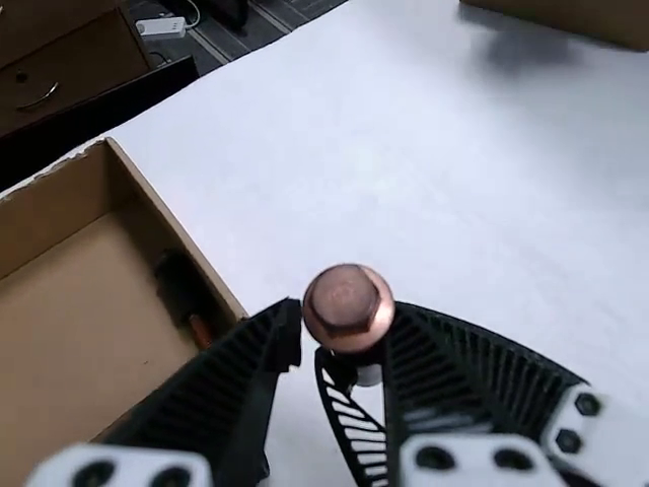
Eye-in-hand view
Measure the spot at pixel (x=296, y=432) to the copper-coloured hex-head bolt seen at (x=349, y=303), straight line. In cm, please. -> 13.7
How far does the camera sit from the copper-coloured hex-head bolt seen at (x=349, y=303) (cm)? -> 12.4
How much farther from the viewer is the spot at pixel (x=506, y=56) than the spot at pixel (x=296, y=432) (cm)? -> 12.8
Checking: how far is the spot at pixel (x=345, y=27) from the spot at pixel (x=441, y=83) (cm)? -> 10.4
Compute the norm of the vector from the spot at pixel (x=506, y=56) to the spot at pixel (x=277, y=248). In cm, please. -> 24.0
